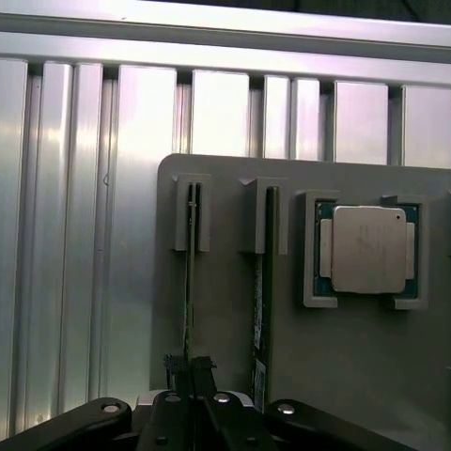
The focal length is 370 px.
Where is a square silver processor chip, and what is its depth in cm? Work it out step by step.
Location: (369, 253)
Opposite edges: (369, 207), (369, 293)
Span in pixels = 293 − 207 = 86 px
True span ≈ 4.2 cm
Distance from the camera = focal length × true span / span in pixels = 370 × 4.2 / 86 = 18.1 cm
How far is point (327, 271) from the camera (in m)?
0.180
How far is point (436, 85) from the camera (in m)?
0.210
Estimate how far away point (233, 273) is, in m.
0.189
